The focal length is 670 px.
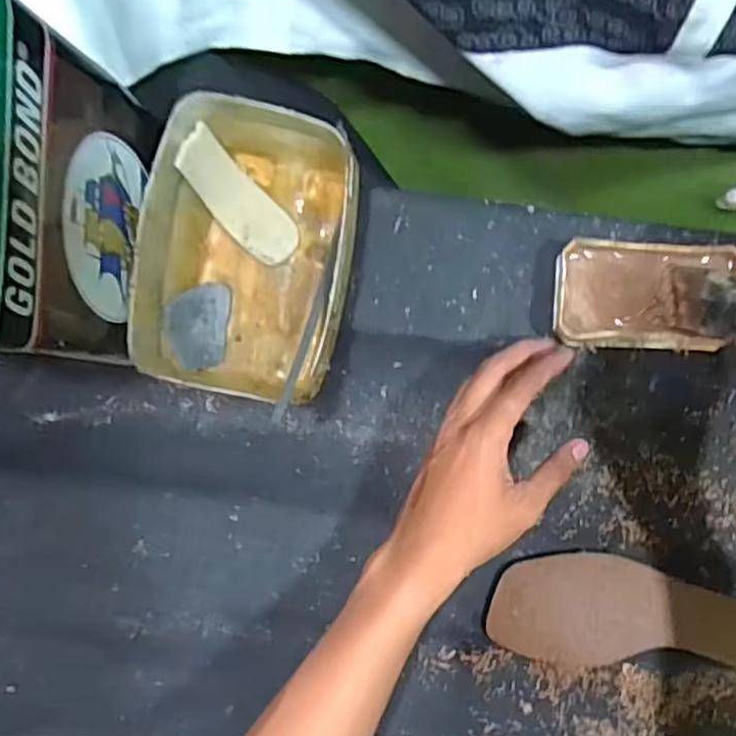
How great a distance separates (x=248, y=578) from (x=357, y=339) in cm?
20.0

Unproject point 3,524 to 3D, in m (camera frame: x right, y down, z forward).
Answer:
(-0.273, 0.126, 0.552)

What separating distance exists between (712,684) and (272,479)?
0.378 m

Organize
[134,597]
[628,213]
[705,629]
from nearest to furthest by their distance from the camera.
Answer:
1. [705,629]
2. [134,597]
3. [628,213]

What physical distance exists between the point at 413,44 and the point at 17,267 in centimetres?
48.0

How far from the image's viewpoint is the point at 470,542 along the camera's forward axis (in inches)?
15.06

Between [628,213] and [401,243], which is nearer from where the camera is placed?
[401,243]

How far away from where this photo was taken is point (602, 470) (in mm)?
495

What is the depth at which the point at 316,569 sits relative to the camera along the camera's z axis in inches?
19.82

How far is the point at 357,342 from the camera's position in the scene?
1.709ft

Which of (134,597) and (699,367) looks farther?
(134,597)

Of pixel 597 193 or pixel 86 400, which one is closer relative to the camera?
pixel 86 400

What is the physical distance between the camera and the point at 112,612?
1.715ft

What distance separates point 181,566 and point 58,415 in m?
0.162

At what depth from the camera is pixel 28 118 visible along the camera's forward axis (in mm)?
367

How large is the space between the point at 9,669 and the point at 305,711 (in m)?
0.303

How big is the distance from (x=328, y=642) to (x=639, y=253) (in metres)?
0.325

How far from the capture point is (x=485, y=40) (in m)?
0.543

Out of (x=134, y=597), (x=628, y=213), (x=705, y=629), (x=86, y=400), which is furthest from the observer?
(x=628, y=213)

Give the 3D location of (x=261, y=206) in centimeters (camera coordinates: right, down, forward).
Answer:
(-6.8, -10.6, 51.0)

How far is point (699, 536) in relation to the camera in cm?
46.3

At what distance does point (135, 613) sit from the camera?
0.522 metres

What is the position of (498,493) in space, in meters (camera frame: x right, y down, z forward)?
(0.079, 0.076, 0.385)
